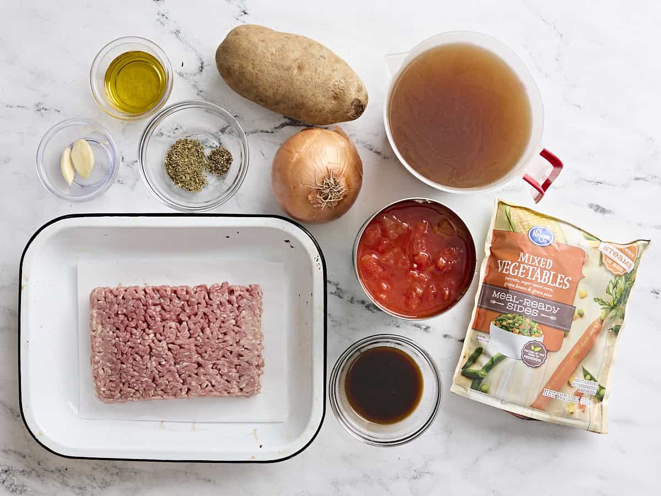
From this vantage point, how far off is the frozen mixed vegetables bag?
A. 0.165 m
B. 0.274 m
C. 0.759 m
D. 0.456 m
C.
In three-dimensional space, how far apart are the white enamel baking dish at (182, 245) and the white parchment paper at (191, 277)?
0.030 m
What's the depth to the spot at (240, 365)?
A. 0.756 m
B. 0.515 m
A.
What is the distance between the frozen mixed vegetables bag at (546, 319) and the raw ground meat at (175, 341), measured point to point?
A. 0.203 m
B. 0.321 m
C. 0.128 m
B.
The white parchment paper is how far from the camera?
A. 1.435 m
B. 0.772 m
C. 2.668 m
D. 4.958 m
B.
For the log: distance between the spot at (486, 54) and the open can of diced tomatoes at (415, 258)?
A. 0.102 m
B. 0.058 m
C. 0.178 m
C.
